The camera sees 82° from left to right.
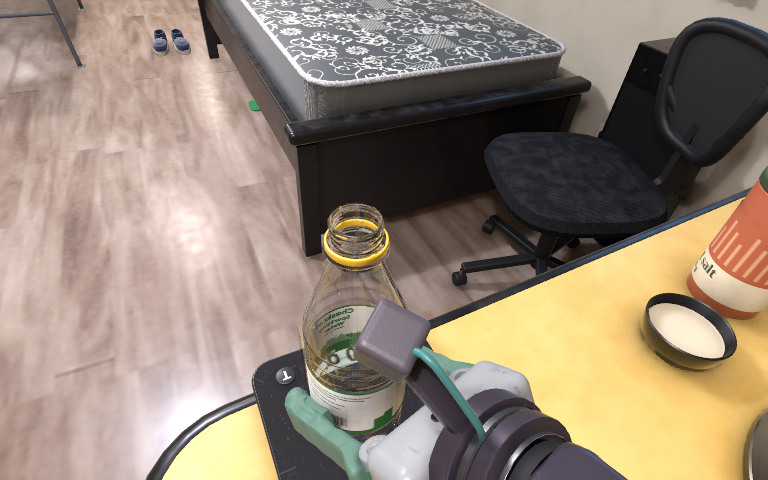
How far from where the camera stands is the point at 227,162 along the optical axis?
2.019 metres

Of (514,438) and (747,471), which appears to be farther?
(747,471)

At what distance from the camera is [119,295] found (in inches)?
56.24

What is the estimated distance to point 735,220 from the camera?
47.4 cm

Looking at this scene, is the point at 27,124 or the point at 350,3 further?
the point at 27,124

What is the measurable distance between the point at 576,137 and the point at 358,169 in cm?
69.5

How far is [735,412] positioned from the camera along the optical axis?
0.426 m

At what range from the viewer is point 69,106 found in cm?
231.9

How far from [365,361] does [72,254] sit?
1.739m

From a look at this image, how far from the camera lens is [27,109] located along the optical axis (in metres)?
2.271

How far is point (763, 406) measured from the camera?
432mm

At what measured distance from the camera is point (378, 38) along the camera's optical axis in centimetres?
157.6

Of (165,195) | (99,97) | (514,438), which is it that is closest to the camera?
(514,438)

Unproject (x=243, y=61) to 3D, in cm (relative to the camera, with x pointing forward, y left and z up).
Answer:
(193.9, 61.1, 77.6)

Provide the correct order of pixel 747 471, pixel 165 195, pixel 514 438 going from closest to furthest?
pixel 514 438 < pixel 747 471 < pixel 165 195

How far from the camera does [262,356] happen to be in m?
1.294

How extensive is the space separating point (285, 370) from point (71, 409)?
1.075 metres

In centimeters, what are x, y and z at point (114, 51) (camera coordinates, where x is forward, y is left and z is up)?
(288.5, 174.3, 121.9)

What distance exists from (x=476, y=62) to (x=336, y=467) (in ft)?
4.581

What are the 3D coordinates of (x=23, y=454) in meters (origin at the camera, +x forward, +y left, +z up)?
(1.062, 0.859, -0.511)

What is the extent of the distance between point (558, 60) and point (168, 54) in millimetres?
2467

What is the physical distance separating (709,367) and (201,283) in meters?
1.396

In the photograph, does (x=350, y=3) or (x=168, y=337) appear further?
(x=350, y=3)
